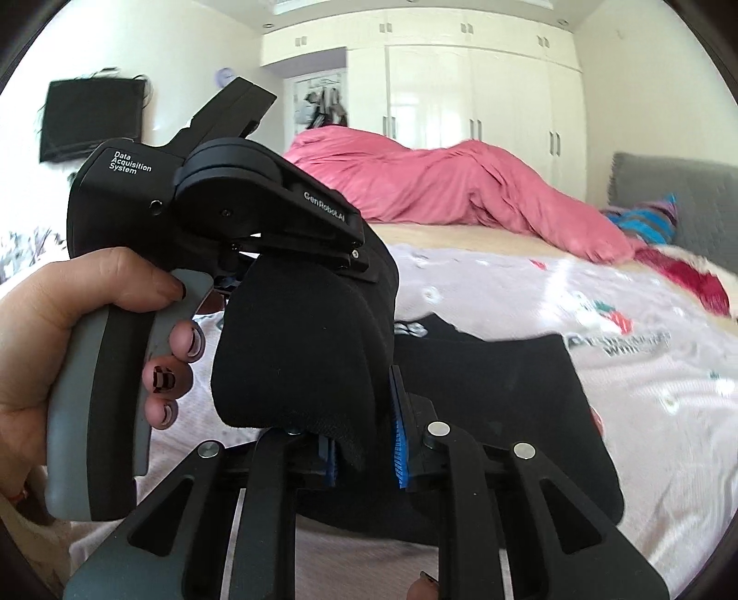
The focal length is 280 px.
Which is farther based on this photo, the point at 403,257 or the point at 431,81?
the point at 431,81

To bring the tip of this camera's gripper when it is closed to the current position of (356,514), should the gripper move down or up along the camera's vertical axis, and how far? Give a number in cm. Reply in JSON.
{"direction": "down", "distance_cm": 8.2}

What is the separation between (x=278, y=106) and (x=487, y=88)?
2.35m

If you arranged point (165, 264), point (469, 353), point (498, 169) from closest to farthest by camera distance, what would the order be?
point (165, 264) < point (469, 353) < point (498, 169)

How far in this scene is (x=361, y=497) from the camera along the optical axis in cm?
13.4

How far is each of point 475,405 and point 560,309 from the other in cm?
27.4

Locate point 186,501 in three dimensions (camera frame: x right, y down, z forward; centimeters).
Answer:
(-4.6, 5.1, 4.7)

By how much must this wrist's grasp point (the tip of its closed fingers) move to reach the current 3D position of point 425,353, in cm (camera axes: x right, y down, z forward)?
(5.7, 1.4, 14.5)

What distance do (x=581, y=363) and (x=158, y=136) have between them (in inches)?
94.86

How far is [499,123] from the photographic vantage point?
1.99 metres

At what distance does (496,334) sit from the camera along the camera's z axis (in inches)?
12.35

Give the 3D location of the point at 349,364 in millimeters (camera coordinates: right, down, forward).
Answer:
(-5, 19, 86)

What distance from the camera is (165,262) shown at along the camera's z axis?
0.279 feet

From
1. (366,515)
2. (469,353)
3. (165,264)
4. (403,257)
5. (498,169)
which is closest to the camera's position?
(165,264)

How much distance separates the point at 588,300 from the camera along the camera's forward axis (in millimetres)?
390

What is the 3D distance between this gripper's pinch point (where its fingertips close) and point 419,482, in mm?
70

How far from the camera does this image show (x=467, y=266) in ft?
1.81

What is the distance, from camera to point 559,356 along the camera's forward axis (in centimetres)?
23.5

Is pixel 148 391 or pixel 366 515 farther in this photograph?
pixel 366 515

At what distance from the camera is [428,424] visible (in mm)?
77

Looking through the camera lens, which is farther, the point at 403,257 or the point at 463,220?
the point at 463,220

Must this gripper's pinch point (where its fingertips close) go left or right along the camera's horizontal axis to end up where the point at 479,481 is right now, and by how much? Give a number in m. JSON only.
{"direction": "right", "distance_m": 0.025}

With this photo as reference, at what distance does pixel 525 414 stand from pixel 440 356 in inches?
4.15

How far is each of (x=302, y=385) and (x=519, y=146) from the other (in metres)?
2.83

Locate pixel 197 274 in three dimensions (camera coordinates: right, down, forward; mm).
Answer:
(-68, -11, 99)

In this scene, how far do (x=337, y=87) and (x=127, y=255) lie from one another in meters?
3.54

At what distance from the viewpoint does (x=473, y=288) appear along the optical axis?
44.1 centimetres
